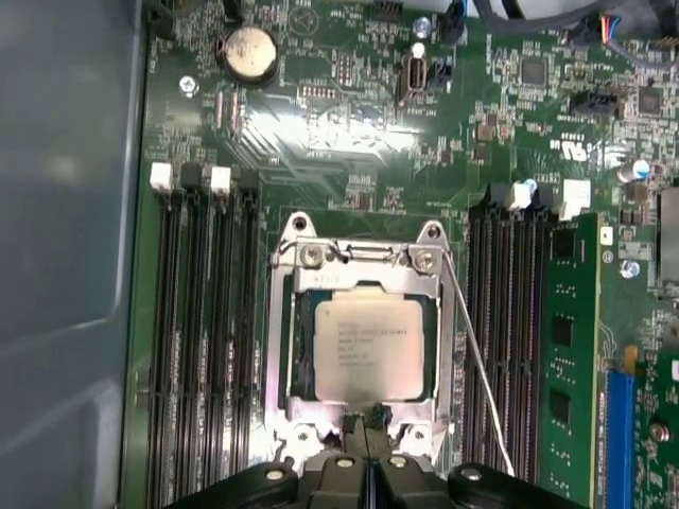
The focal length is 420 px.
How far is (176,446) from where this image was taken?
0.159m

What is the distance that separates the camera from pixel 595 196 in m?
0.188

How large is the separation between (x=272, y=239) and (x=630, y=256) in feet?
0.527

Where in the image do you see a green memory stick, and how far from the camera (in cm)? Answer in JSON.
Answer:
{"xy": [568, 362], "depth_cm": 16.1}

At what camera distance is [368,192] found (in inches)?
6.85

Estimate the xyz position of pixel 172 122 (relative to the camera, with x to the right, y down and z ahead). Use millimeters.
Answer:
(-65, -54, 165)

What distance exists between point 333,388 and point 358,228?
6.4cm

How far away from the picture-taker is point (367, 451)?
0.125 metres

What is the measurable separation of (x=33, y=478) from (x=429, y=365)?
13.4cm

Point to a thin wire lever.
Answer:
(481, 371)

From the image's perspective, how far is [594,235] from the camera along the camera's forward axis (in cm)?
15.2

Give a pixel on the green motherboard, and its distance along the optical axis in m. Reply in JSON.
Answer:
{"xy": [340, 127], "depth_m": 0.173}

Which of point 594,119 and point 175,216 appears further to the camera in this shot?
point 594,119

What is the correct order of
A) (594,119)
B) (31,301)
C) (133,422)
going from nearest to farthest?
(31,301) < (133,422) < (594,119)

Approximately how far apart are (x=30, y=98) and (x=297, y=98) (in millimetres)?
97

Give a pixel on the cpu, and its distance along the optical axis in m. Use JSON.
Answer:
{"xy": [366, 344], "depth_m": 0.164}

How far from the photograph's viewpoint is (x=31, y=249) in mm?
100

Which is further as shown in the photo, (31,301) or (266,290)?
(266,290)

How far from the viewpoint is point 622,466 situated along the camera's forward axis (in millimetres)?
176

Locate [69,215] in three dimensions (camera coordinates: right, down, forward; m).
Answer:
(-0.076, -0.013, 0.117)

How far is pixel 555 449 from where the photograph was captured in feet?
0.543
